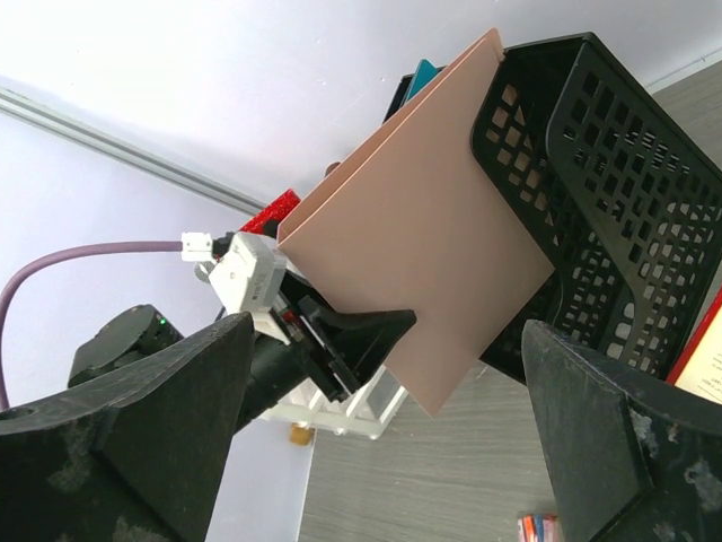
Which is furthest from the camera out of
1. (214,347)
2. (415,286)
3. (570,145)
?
(415,286)

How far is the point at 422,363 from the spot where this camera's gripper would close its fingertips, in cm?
30.5

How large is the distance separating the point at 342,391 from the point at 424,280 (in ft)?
0.375

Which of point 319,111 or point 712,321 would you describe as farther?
point 319,111

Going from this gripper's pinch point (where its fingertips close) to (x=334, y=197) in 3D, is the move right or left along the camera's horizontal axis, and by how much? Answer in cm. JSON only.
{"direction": "left", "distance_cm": 2.5}

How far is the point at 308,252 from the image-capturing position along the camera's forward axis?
0.357 meters

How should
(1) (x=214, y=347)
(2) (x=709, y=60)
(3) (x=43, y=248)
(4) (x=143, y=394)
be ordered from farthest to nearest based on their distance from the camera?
(3) (x=43, y=248) → (2) (x=709, y=60) → (1) (x=214, y=347) → (4) (x=143, y=394)

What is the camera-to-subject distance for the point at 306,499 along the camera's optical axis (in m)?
0.927

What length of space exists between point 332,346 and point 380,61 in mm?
442

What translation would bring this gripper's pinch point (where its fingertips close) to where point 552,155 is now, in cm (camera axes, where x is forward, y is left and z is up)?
(17.9, -12.5, 9.7)

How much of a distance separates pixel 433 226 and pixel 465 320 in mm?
107

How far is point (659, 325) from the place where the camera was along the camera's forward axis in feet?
1.456

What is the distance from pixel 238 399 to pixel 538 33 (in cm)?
58.9

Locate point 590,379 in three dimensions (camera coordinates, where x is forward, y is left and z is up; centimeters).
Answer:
(9.5, -4.7, -2.2)

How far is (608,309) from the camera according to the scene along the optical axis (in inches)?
17.45

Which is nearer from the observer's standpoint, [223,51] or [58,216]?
[223,51]

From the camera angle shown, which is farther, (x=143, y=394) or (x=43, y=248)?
(x=43, y=248)

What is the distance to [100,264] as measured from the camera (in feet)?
2.949

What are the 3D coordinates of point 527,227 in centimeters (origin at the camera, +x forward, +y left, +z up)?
(42.2, -14.8, 3.8)

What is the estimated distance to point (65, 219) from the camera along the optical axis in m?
0.885

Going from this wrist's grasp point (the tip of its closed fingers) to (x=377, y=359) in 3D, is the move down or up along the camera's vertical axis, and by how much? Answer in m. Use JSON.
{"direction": "down", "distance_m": 0.057}

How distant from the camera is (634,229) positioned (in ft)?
1.253

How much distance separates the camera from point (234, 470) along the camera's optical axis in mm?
956

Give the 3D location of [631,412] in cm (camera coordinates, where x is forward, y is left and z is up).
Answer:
(7.9, -4.6, -2.4)

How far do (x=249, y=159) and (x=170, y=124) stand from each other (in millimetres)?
144

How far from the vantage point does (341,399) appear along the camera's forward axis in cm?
39.8

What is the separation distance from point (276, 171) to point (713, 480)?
3.095 ft
